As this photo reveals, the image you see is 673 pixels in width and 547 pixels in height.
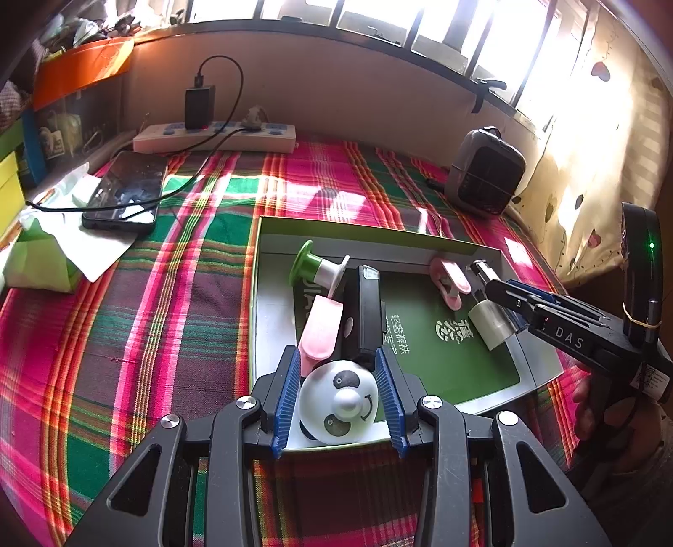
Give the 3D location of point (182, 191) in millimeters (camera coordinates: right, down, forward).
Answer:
(-163, -101, 228)

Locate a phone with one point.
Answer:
(124, 193)

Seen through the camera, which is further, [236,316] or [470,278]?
[470,278]

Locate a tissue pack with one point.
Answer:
(37, 265)

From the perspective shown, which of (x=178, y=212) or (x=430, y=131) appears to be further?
(x=430, y=131)

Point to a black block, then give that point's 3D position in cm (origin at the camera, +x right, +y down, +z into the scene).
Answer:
[366,311], at (1.8, 1.5, 15.2)

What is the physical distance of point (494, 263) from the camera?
0.25m

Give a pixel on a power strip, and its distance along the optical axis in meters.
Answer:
(214, 140), 0.295 meters

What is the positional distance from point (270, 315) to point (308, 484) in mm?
106

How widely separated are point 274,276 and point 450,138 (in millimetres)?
501

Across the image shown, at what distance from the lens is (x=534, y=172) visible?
437mm

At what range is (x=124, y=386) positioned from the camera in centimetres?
10.6

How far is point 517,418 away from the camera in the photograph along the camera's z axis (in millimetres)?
61

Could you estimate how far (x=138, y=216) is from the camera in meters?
0.17

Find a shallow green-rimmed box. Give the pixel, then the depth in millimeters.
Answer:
[377, 233], 201 millimeters

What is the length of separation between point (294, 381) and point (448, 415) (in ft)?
0.21

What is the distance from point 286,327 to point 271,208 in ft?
0.43

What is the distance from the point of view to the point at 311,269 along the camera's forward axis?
16.6 centimetres

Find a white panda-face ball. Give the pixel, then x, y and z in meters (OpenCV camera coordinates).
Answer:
(336,403), at (0.000, 0.055, 0.113)

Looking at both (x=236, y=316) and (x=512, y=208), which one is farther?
(x=512, y=208)

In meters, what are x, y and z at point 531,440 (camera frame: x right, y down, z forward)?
(0.058, 0.046, 0.050)

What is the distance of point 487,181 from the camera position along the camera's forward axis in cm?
32.4

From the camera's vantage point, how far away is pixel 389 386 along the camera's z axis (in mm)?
91
